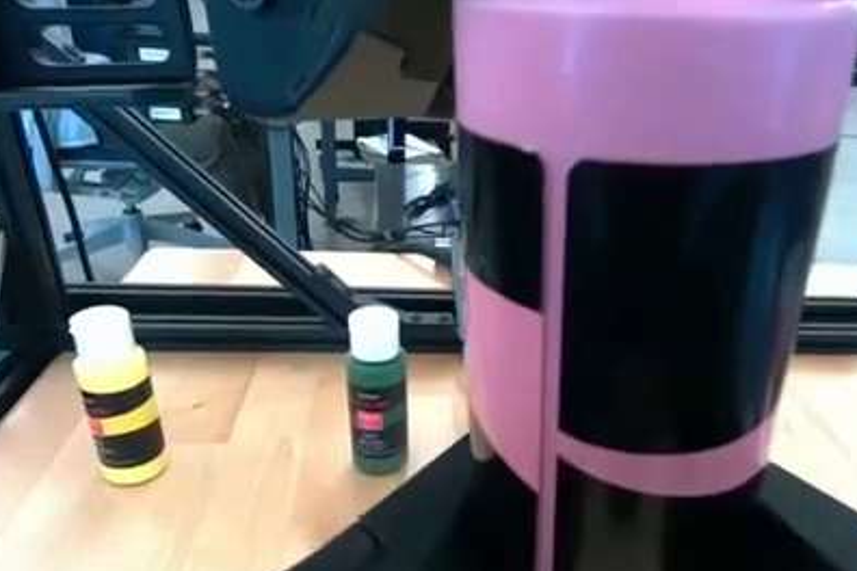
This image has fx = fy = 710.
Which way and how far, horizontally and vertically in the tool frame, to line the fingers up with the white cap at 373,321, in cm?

10.0cm to the left, then 6.7cm down

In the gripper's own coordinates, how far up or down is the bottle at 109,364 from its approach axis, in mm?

80mm down

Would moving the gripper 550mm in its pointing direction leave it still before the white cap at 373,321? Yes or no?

no

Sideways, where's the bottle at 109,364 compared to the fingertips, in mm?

231mm to the left

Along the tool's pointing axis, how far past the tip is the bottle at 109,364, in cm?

about 23.7cm

